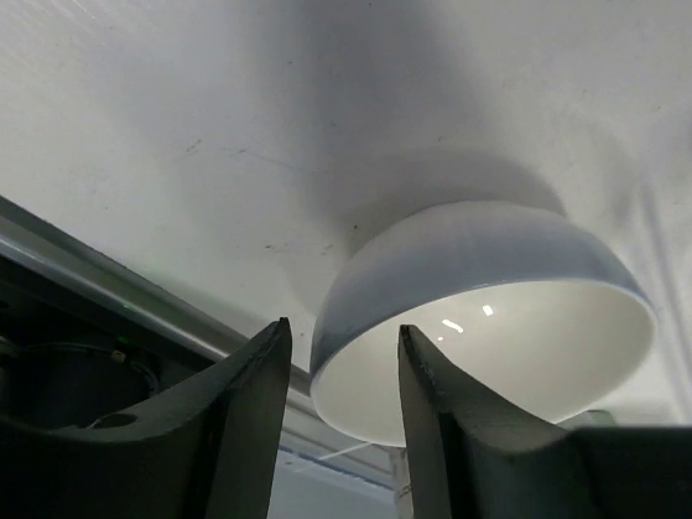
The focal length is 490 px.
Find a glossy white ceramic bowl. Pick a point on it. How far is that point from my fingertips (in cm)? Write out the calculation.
Where the fingertips would meet: pixel (342, 333), depth ≈ 14.9 cm
Glossy white ceramic bowl: pixel (521, 296), depth ≈ 22.0 cm
Ahead = object depth − fingertip depth = 22.0 − 14.9 = 7.1 cm
Right of the fingertips ≈ 7.8 cm
Down from the fingertips ≈ -0.8 cm
Straight-line distance = √(ahead² + right² + down²) = √(7.1² + 7.8² + (-0.8)²) = 10.6 cm
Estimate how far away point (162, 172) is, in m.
0.17
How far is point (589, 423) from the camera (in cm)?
34.1
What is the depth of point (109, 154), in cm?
15.9
